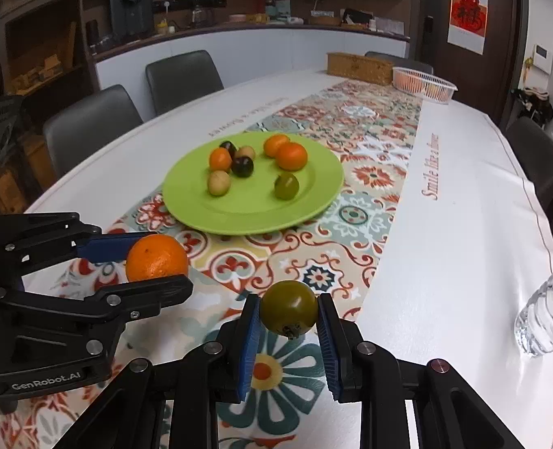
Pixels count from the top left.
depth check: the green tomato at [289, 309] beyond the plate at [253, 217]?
no

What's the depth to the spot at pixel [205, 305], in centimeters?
19.0cm

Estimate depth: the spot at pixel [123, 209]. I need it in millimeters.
289mm

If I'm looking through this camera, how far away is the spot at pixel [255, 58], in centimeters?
138.4cm

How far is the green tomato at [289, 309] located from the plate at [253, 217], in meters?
0.148m

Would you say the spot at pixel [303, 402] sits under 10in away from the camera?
yes

